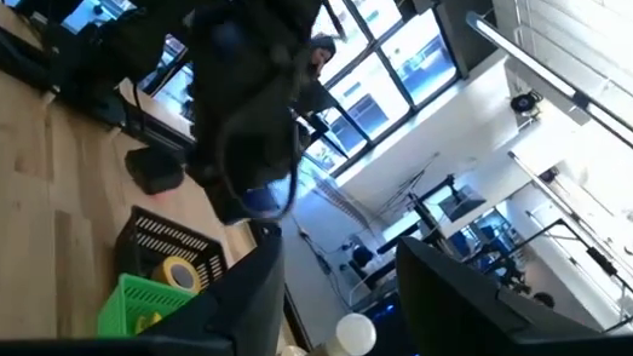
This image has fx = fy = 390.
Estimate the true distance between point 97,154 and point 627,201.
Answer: Roughly 5.2m
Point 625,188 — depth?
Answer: Roughly 4.2m
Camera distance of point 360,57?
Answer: Roughly 4.4m
